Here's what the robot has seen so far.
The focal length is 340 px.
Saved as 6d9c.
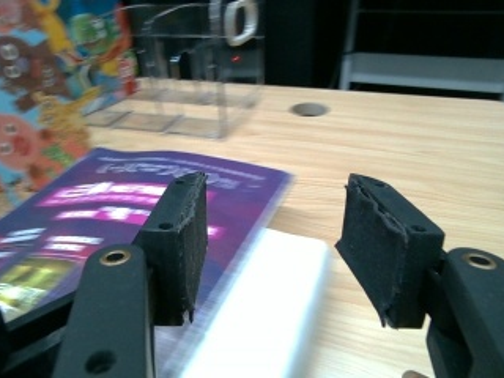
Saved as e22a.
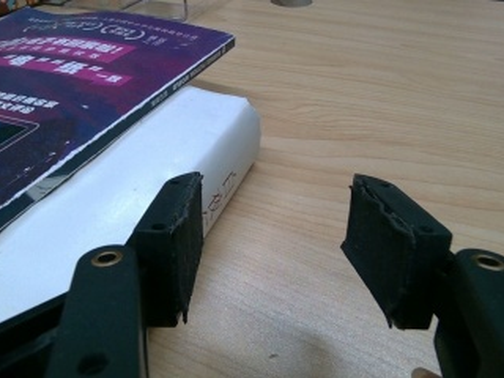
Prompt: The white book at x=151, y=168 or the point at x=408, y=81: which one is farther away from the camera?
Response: the point at x=408, y=81

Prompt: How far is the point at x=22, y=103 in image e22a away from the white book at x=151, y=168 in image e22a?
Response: 7.1 cm

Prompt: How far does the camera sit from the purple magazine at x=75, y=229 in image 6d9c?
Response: 20.1 cm

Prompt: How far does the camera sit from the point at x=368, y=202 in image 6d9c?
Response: 8.9 cm

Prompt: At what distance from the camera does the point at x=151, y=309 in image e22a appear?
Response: 7.6 cm

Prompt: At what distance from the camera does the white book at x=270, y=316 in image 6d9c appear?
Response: 15.4 cm

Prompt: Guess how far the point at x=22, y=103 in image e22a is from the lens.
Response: 14.7 cm

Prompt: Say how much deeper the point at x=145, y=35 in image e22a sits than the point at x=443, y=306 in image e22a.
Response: 13.0 cm

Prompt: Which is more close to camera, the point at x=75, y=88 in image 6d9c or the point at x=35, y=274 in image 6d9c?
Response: the point at x=35, y=274 in image 6d9c

